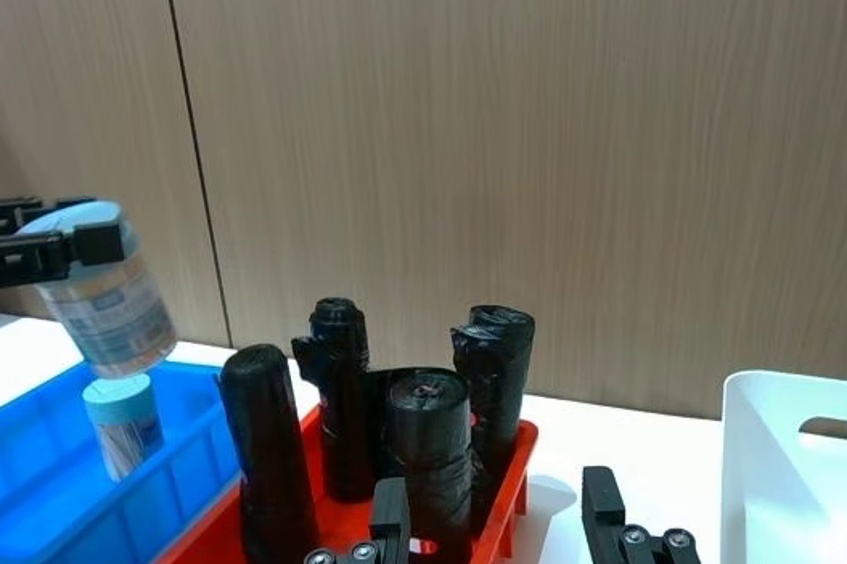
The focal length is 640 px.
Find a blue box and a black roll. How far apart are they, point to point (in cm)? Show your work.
Blue box: pixel (63, 534), depth ≈ 36.8 cm
Black roll: pixel (278, 518), depth ≈ 38.8 cm
Offset in the image plane ≈ 12.1 cm
Depth offset = 38.8 - 36.8 = 2.0 cm
Distance = sqrt(offset in the image plane^2 + depth offset^2) = sqrt(12.1^2 + 2.0^2) = 12.3 cm
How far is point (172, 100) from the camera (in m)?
0.668
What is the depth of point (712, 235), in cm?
54.6
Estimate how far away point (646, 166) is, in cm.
54.4
